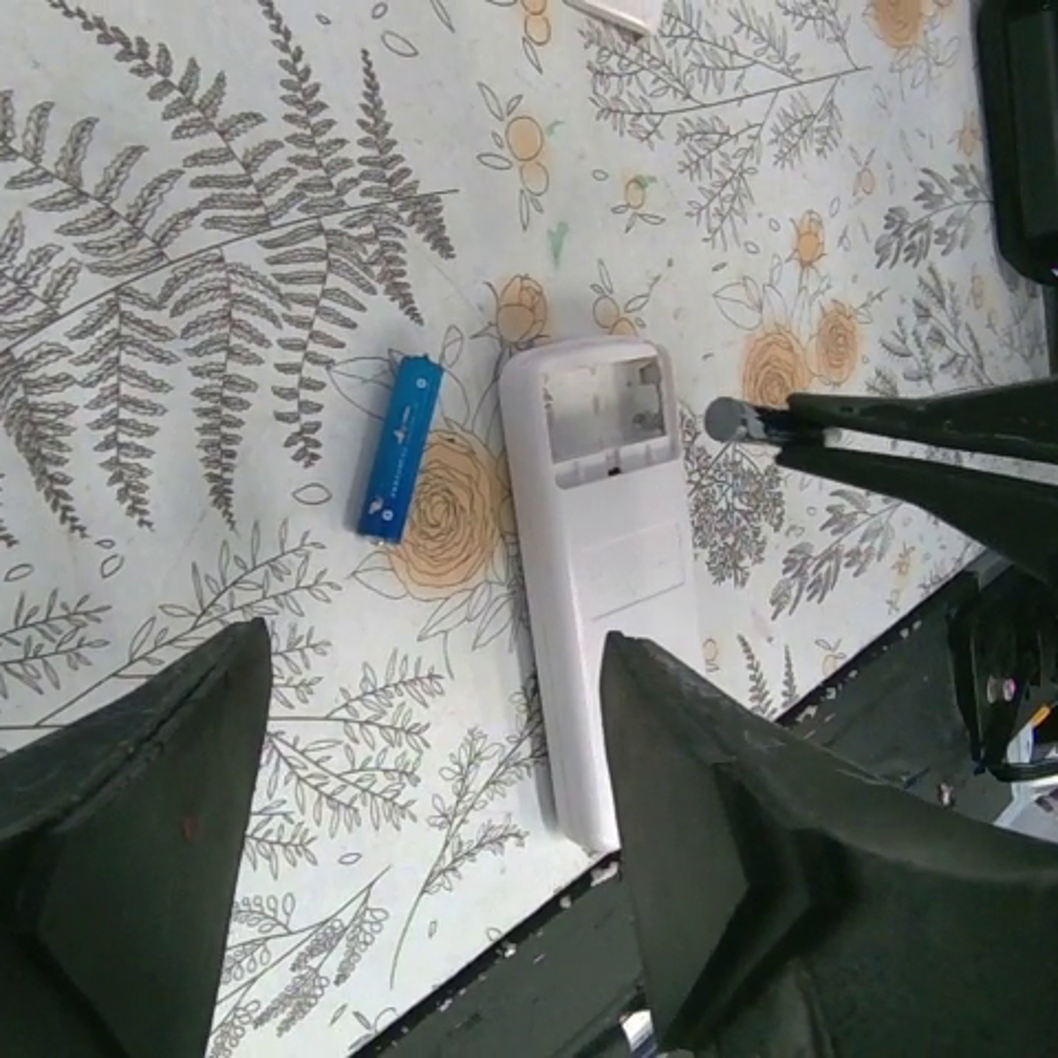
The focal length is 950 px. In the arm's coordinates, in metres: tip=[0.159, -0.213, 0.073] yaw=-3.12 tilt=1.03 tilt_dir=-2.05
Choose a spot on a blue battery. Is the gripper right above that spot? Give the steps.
Blue battery: pixel (417, 373)
Going straight down, the gripper lands at: (248, 622)
Offset right in the image ≈ 0.037 m
Offset up in the image ≈ 0.054 m
Image right, in the arm's axes = (cos(yaw), sin(yaw)) = (cos(-3.12), sin(-3.12)) = (-1.000, -0.022)
Image up, in the arm's axes = (-sin(yaw), cos(yaw)) = (0.022, -1.000)
Move = offset right × image right + offset up × image up = 0.037 × (-1.000, -0.022) + 0.054 × (0.022, -1.000) = (-0.036, -0.055) m
Goal = tip + move = (0.159, -0.213) + (-0.036, -0.055) = (0.123, -0.268) m
Length of the move = √((-0.036)² + (-0.055)²) = 0.066 m
Lined up (within 0.02 m)? 0.066 ≥ 0.02, so no
